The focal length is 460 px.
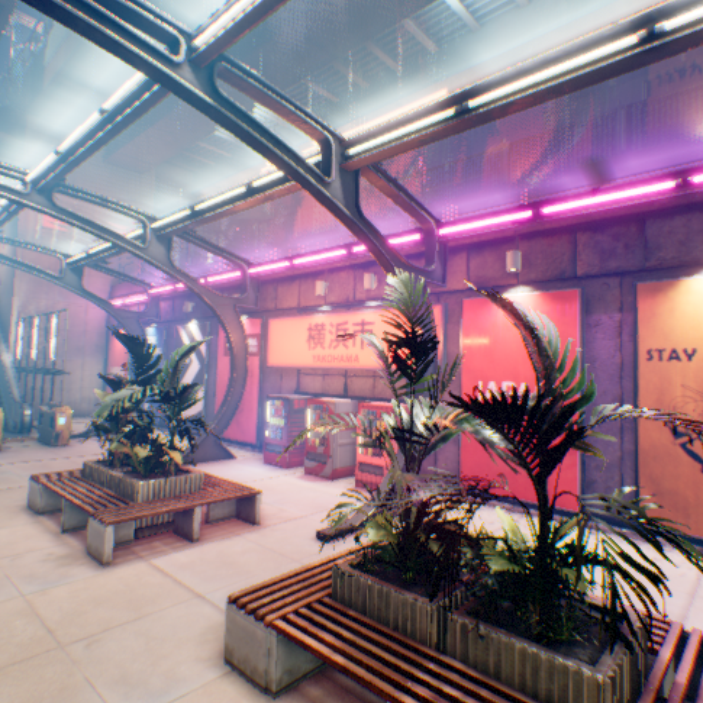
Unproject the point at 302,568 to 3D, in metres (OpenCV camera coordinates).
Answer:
(-0.54, 2.40, 5.21)

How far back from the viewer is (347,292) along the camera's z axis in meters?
13.5

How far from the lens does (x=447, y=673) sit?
11.3 ft

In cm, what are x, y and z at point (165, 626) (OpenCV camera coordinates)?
(-200, 297, 515)

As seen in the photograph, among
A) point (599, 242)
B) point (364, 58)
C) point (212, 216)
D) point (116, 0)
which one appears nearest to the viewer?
point (116, 0)

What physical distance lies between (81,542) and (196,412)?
11348mm

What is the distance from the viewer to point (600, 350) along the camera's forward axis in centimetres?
881

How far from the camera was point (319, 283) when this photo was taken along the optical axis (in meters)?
13.7

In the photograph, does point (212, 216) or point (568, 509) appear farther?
point (212, 216)

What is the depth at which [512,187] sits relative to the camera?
10.2 metres

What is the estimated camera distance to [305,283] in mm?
14760

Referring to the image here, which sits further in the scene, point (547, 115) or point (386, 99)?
point (547, 115)

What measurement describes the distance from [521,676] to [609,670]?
600mm

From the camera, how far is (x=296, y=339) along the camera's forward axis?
14517mm

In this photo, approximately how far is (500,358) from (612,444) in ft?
8.81

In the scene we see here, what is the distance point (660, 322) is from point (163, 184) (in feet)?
92.8

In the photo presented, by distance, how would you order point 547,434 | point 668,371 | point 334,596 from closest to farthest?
point 547,434 → point 334,596 → point 668,371

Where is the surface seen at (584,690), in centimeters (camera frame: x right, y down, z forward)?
(152, 220, 302)

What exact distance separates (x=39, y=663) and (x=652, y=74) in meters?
35.6

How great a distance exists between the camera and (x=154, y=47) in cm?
563

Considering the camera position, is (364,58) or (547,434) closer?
(547,434)

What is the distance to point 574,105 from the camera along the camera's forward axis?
1152 inches

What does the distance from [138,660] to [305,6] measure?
55.7 feet
